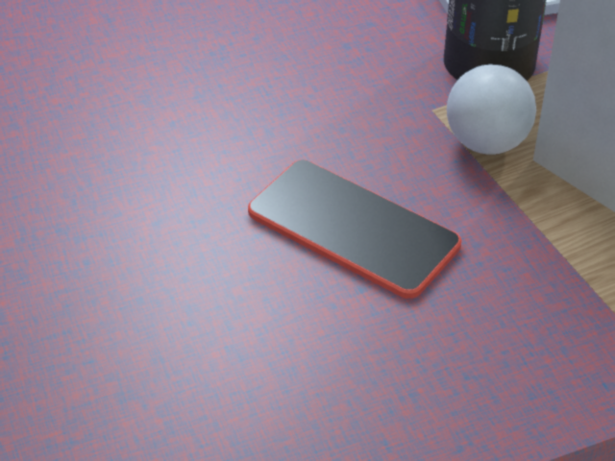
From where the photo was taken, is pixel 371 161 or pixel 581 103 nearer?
pixel 581 103

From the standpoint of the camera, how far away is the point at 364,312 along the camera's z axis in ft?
2.92

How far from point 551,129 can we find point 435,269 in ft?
0.48

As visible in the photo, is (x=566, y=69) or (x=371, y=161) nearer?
(x=566, y=69)

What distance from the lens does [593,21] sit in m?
0.88

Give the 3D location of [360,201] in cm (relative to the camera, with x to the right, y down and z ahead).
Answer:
(3.9, -2.1, 95.6)

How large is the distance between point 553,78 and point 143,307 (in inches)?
13.07

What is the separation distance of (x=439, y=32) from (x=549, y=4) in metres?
0.10

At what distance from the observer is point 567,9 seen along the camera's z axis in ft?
2.94

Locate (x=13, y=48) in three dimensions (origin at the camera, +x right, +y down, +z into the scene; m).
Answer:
(-0.244, -0.151, 1.096)

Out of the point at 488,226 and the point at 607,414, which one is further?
the point at 488,226

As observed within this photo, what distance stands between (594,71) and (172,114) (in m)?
0.33

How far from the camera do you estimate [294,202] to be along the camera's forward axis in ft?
3.13

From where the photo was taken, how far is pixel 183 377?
851 millimetres

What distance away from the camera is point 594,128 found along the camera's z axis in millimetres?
934

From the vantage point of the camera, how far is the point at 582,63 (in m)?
0.91

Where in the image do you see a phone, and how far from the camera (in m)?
[356, 228], 0.937 m

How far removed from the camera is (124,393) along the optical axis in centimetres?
84.2
